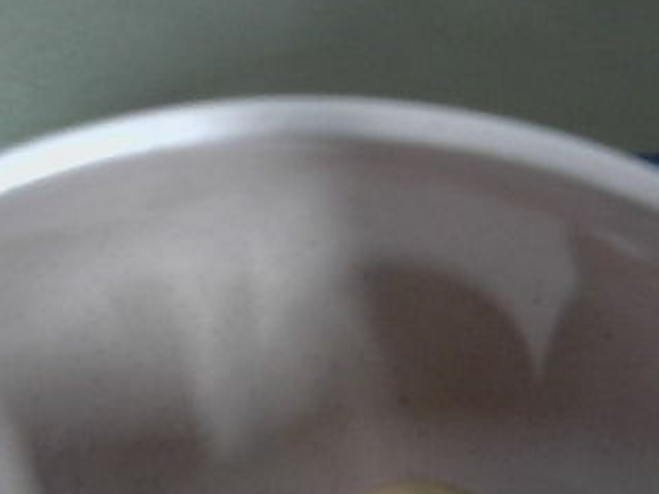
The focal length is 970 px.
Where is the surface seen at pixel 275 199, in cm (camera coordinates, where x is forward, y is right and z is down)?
(14.2, -0.8, -0.7)

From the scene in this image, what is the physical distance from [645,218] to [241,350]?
0.07 m

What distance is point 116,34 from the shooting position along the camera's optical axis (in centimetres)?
14.6

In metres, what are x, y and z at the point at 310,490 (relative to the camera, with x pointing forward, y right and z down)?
(0.155, -0.003, 0.039)

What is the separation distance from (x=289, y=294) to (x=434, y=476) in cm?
3.8

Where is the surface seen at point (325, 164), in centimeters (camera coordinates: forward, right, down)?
(14.3, -0.1, -1.2)

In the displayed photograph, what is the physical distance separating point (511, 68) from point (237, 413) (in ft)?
0.22

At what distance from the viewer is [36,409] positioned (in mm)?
144

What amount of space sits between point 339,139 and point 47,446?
0.06 meters

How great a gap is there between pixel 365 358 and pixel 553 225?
0.04 metres

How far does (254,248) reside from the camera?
0.466 ft

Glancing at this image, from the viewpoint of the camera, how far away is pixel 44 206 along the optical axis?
14.2 centimetres

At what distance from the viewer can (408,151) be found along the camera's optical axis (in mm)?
146

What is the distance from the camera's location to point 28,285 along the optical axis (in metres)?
0.14

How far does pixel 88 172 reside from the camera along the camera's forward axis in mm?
144

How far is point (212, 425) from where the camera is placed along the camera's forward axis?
0.15m

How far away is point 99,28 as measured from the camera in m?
0.14

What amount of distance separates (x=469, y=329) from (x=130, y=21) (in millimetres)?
69
